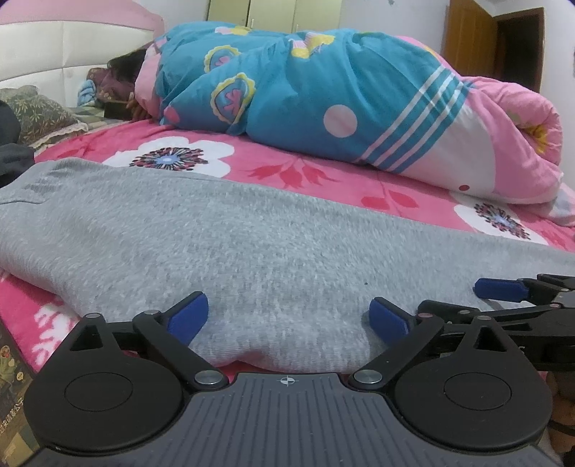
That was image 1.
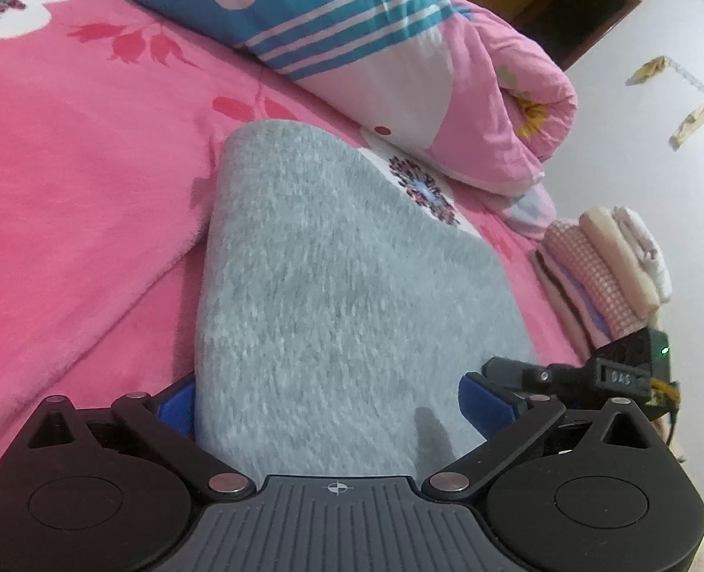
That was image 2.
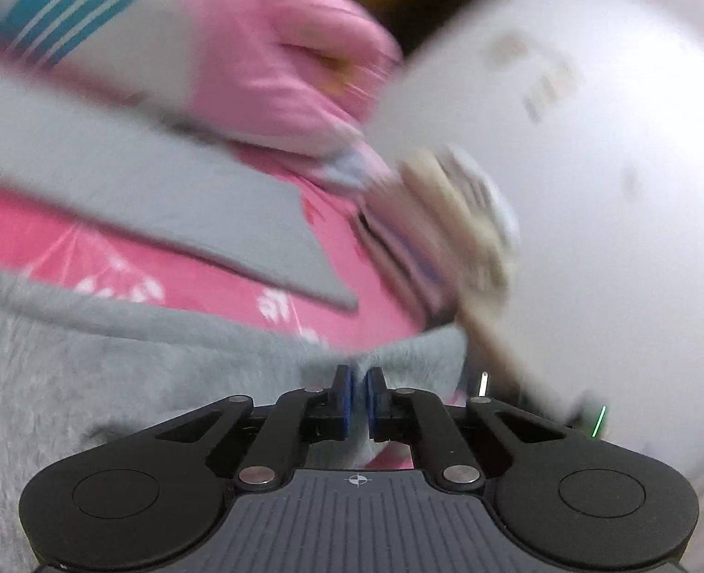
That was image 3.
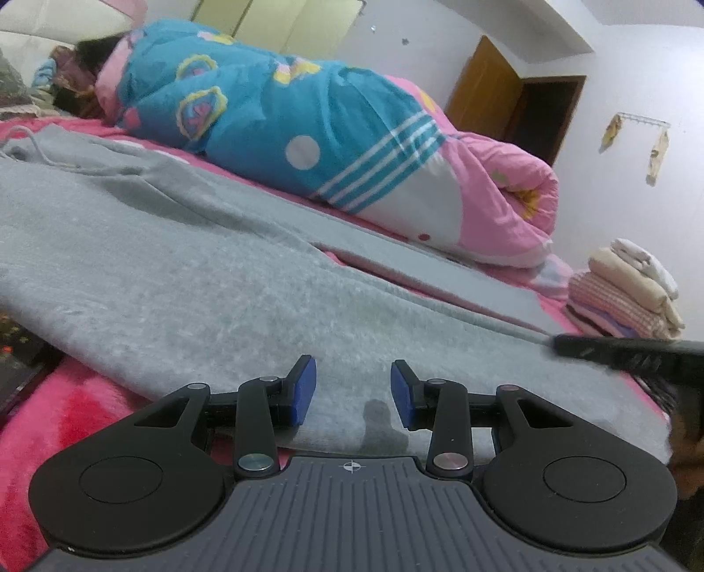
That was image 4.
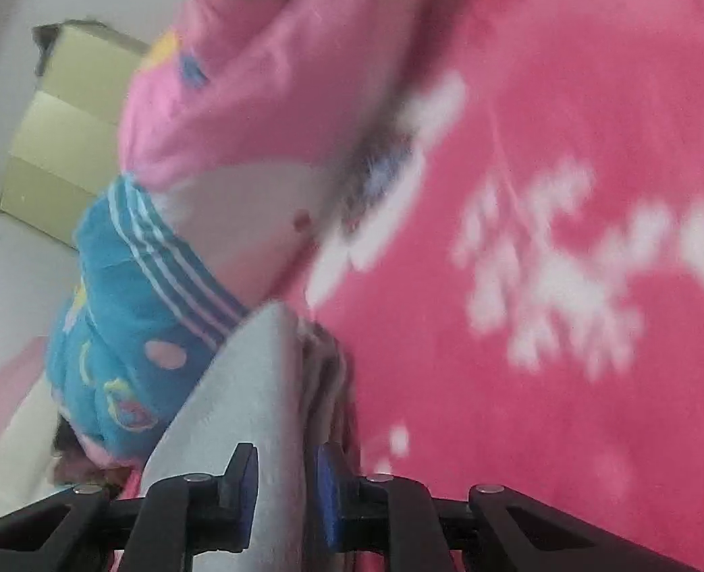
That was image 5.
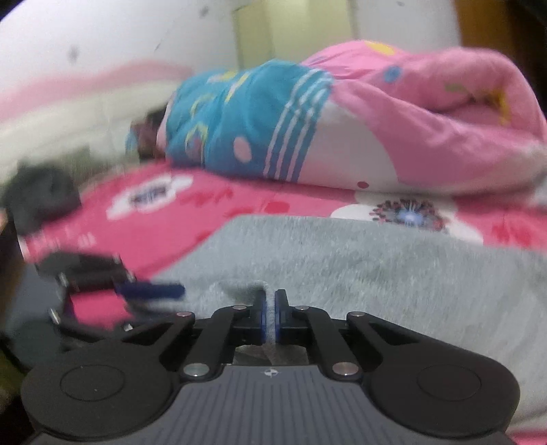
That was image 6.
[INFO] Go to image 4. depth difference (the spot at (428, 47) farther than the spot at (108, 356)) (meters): 2.03
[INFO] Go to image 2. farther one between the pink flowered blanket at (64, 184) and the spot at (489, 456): pink flowered blanket at (64, 184)
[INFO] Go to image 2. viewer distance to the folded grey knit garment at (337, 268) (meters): 0.17
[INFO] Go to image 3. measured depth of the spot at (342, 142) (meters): 0.62
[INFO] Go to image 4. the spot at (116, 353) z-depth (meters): 0.10
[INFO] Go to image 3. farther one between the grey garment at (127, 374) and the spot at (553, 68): spot at (553, 68)
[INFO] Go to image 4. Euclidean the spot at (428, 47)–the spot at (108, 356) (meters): 2.94
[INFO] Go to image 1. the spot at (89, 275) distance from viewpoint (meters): 0.13
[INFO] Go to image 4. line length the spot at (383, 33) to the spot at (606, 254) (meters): 2.47
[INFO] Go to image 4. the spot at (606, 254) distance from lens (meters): 0.60
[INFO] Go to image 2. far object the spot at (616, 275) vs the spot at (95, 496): spot at (616, 275)
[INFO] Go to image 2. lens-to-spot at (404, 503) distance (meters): 0.06
